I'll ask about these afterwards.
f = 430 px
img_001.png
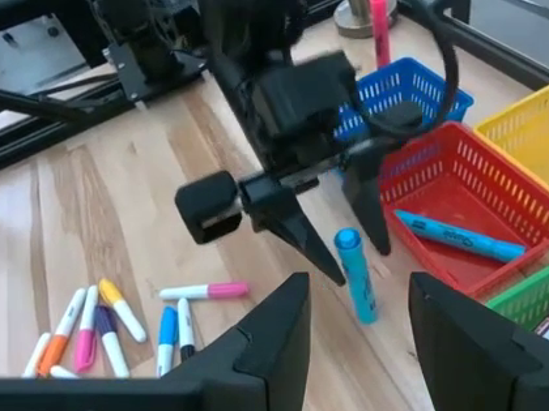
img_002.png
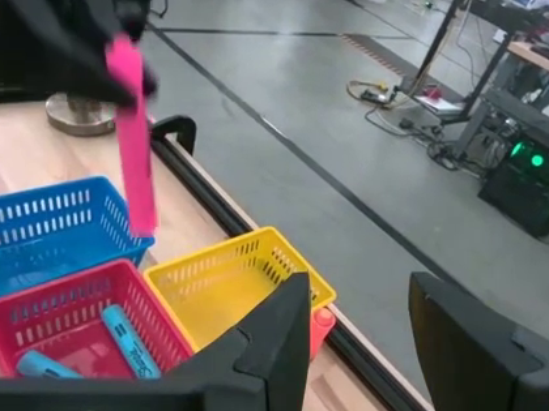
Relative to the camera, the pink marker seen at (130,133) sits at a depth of 24.9 cm.
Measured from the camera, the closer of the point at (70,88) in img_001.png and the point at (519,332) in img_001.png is the point at (519,332) in img_001.png.
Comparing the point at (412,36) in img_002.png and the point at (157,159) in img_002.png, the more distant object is the point at (412,36) in img_002.png.
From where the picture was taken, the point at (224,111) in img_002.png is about 256.0 cm away.
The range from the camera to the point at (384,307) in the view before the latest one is 35.1 cm.
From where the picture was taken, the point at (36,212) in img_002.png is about 44.0 cm away.
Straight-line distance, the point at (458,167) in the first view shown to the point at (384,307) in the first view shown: 15.7 cm.
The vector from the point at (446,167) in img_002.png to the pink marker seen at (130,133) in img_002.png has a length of 286.1 cm.
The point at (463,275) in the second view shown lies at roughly 195.2 cm from the camera.
